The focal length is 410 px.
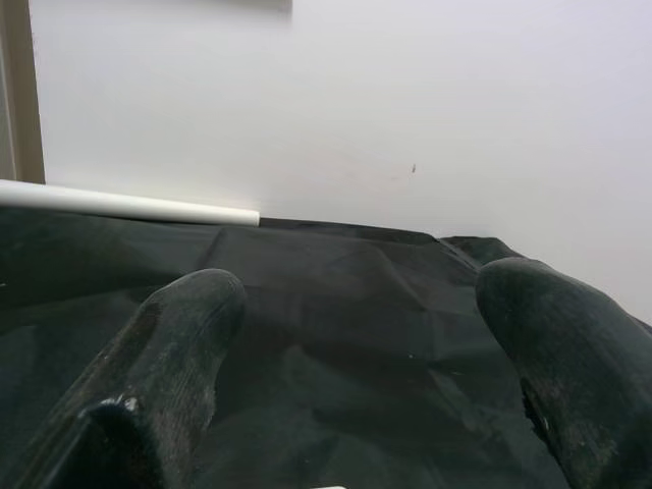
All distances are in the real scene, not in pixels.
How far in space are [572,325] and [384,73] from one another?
516 millimetres

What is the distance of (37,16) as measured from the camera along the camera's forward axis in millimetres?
479

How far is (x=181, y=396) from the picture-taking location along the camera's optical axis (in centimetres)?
6.7

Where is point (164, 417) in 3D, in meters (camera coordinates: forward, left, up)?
(0.062, 0.024, -0.027)

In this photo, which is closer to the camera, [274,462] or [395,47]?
[274,462]

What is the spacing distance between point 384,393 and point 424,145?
39.8cm

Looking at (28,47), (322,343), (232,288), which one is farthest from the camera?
(28,47)

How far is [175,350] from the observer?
66 millimetres

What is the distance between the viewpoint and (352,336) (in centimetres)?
33.0

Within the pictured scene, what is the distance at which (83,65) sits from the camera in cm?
49.8

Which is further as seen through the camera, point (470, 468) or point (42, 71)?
point (42, 71)

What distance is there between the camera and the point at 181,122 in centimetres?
52.3

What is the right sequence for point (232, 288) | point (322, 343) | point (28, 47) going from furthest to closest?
point (28, 47) > point (322, 343) > point (232, 288)

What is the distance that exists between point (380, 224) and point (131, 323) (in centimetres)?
54.2

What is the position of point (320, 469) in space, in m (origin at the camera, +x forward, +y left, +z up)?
(0.198, 0.002, -0.111)

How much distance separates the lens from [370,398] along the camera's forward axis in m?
0.257

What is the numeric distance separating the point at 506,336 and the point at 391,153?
508 millimetres

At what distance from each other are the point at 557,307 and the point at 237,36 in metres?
0.518

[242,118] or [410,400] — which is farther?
[242,118]

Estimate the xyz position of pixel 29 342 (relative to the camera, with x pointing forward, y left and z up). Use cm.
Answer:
(26.0, 18.7, -6.6)

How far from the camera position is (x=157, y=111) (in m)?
0.517

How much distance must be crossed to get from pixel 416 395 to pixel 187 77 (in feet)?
1.476

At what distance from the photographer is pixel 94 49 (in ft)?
1.619
